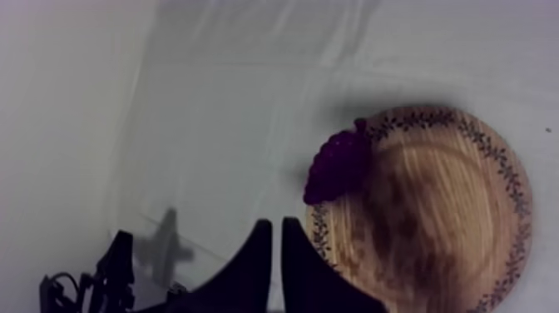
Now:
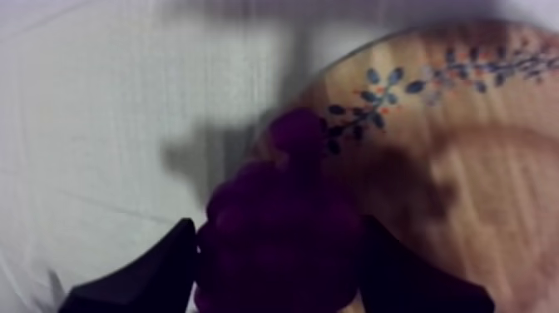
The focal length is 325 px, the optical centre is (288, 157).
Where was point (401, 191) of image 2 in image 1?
[391, 163]
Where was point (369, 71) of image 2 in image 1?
[385, 117]
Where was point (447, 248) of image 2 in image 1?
[409, 192]
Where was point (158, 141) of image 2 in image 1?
[300, 133]
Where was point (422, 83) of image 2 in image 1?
[402, 123]
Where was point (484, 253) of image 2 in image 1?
[425, 197]
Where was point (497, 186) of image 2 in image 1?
[429, 166]
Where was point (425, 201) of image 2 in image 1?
[400, 168]
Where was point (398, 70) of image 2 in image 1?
[395, 118]
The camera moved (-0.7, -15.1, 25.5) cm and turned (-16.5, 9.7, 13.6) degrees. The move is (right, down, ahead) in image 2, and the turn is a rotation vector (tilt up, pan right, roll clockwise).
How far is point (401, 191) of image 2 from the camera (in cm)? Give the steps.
Match in image 1: (391, 163)
Lens distortion: small
With the camera's turn undone = (391, 163) rotated by (16.5, -9.7, -13.6) degrees = (324, 51)
Shift in y = 51 − 191 = -140 px
Pixels from centre = 51 − 157 = -106 px
Depth = (focal length × move down − pixels from centre × move ahead) / shift = (325 × (-15.1) − (-106) × 25.5) / (-140) = (-4907.5 − (-2703)) / (-140) = -2204.5 / (-140) = 15.7 cm
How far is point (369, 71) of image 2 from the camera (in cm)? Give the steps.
Match in image 1: (385, 117)
Lens distortion: small
With the camera's turn undone = (385, 117) rotated by (16.5, -9.7, -13.6) degrees = (309, 2)
Shift in y = 2 − 71 = -69 px
Pixels from centre = 2 − 157 = -155 px
Depth = (focal length × move down − pixels from centre × move ahead) / shift = (325 × (-15.1) − (-155) × 25.5) / (-69) = (-4907.5 − (-3952.5)) / (-69) = -955 / (-69) = 13.8 cm
